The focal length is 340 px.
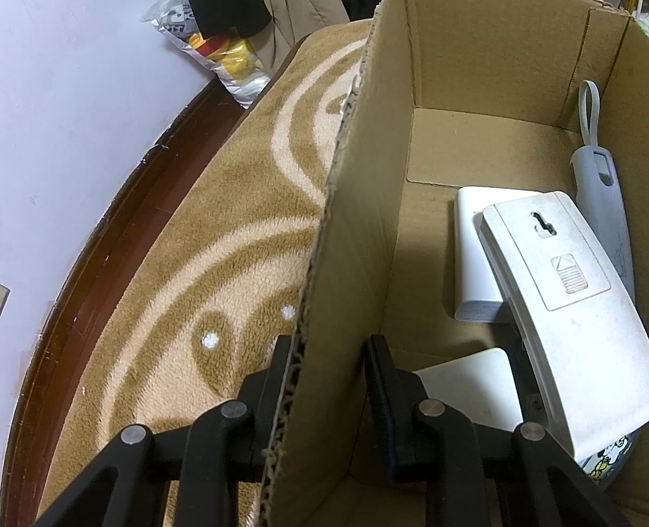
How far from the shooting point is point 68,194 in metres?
0.703

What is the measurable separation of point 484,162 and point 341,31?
0.967 feet

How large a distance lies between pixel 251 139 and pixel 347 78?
0.358 ft

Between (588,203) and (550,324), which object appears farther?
(588,203)

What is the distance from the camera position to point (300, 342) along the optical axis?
0.216 feet

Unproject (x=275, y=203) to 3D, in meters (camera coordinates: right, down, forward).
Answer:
(-0.034, -0.041, 0.228)

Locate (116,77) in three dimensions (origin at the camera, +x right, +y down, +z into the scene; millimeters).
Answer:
(-573, -508, 683)

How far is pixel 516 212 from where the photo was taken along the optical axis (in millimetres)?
123

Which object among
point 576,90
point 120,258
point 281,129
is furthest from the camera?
point 120,258

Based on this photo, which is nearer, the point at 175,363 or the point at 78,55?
the point at 175,363

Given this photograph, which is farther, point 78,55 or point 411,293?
point 78,55

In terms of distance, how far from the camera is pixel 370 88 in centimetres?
9.2

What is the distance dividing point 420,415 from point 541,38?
0.201 meters

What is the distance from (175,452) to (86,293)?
104.0 cm

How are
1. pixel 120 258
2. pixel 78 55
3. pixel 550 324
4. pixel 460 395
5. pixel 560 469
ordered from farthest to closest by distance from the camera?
pixel 120 258
pixel 78 55
pixel 460 395
pixel 550 324
pixel 560 469

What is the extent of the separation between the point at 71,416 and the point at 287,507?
0.247 m

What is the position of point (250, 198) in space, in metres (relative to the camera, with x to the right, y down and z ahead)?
(-0.054, -0.047, 0.238)

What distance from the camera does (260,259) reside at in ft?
0.688

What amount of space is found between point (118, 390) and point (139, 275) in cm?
9.2

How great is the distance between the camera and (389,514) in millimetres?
120

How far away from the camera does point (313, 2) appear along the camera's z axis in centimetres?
70.6

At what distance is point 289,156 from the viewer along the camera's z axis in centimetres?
24.7

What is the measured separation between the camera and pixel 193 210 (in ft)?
0.829
